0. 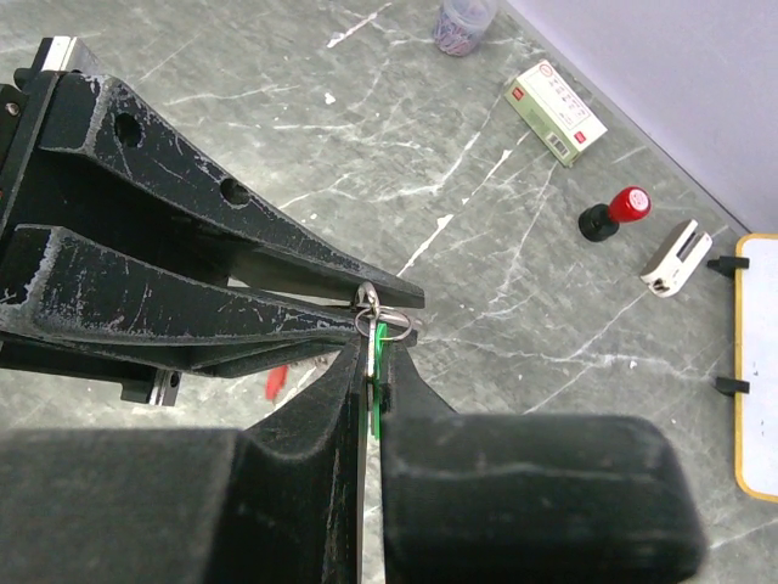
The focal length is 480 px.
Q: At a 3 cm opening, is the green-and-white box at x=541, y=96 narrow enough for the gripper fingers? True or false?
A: false
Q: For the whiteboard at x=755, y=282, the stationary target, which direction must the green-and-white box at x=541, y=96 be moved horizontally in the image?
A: right
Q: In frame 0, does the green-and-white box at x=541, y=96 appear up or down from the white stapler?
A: up
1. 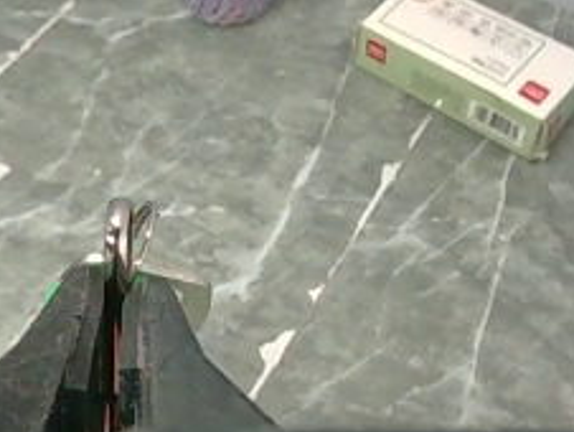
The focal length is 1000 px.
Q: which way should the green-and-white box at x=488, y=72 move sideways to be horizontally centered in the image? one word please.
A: left
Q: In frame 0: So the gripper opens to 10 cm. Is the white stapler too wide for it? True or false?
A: false
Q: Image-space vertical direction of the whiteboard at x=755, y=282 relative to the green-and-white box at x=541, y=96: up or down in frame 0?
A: down
